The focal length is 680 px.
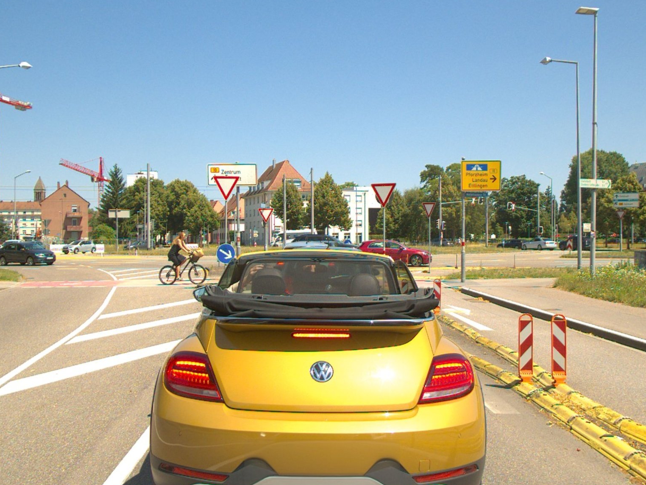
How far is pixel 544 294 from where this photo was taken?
1846 cm

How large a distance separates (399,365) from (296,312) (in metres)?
0.65

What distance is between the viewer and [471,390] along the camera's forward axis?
3524mm

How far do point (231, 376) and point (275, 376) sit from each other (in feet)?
0.71

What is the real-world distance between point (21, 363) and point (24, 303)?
10723 mm

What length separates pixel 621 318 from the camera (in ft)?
41.5

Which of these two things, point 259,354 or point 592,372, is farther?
point 592,372

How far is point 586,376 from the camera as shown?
25.6 feet

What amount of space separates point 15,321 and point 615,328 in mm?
11545

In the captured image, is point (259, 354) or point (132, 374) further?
point (132, 374)

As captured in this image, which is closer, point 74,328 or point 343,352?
point 343,352

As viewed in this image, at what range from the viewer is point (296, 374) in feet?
10.7

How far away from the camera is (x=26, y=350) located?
1002cm

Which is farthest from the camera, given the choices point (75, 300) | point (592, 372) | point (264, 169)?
point (264, 169)

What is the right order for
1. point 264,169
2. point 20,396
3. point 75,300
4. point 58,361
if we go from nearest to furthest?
point 20,396 < point 58,361 < point 75,300 < point 264,169

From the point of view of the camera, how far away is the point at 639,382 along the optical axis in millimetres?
7652

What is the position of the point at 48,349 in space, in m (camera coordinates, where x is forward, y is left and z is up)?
(10.08, 4.05, -1.50)

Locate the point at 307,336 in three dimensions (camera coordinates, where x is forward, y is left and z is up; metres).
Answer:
(3.49, 0.08, -0.46)

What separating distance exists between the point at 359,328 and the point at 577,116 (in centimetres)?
3255

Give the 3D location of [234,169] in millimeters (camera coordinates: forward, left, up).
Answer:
(25404, 3277, 2574)

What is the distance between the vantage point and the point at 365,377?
3.29 metres

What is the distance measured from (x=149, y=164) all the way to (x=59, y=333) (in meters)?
60.8

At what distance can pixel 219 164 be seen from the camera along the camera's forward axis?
2537 centimetres
